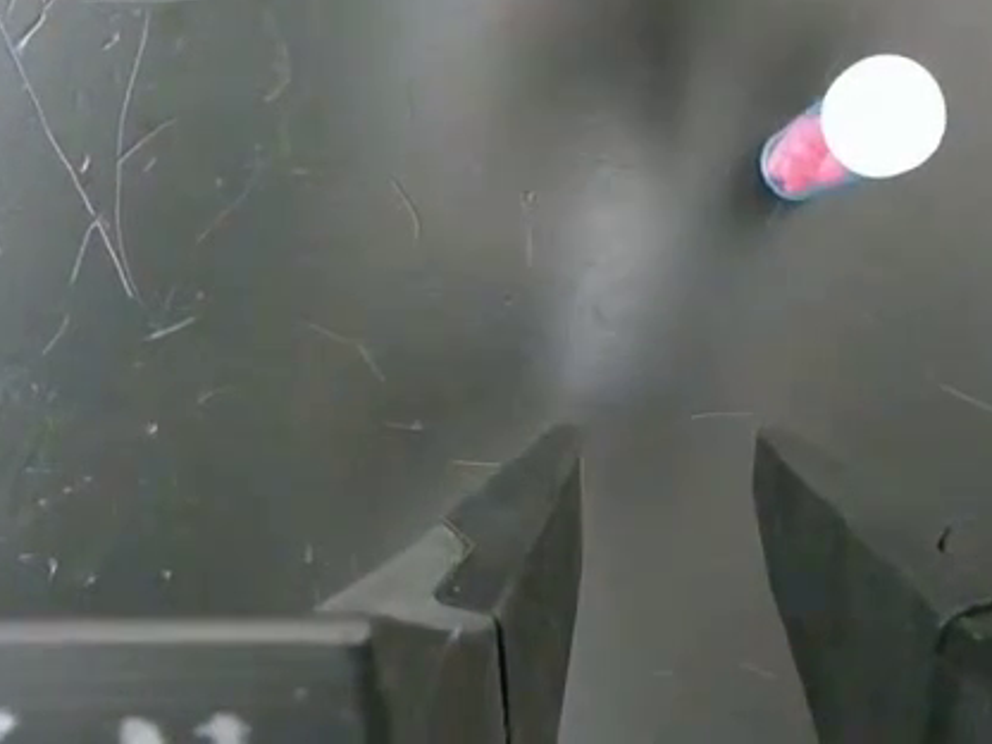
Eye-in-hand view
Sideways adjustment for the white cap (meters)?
Just about 0.05 metres to the right.
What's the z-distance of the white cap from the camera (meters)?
Estimated at 0.17 metres.
